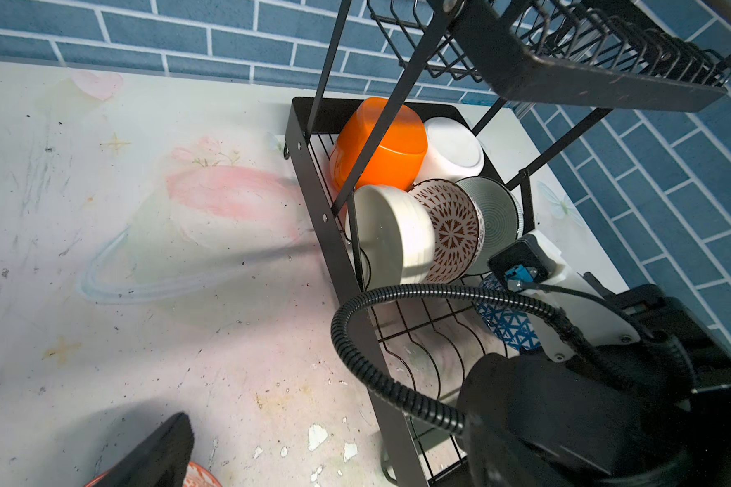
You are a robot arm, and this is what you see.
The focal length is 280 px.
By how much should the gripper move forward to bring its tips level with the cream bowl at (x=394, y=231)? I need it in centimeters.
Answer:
Looks like 16 cm.
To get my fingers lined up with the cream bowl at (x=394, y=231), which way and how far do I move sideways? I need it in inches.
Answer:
Probably 2 in to the right.
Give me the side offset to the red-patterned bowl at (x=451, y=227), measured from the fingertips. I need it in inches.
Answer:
Should be 5 in to the right.
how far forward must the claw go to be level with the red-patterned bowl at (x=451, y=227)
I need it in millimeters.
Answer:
Approximately 216 mm.
